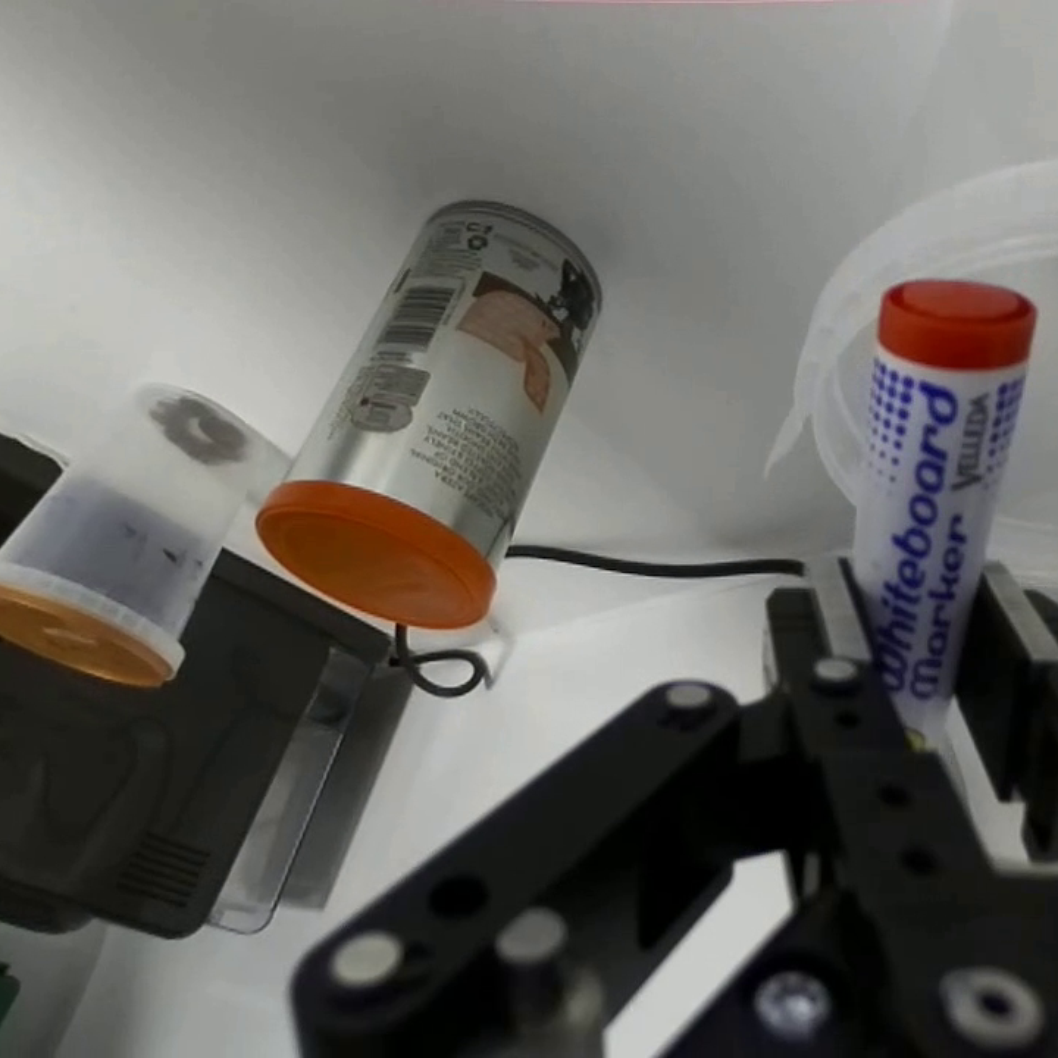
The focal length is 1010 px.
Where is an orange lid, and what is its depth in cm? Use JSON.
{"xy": [356, 541], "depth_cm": 30.8}
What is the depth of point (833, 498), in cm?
46.0
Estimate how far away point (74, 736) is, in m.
0.63
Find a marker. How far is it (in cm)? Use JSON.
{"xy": [957, 325], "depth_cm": 12.9}
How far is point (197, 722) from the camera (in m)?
0.68
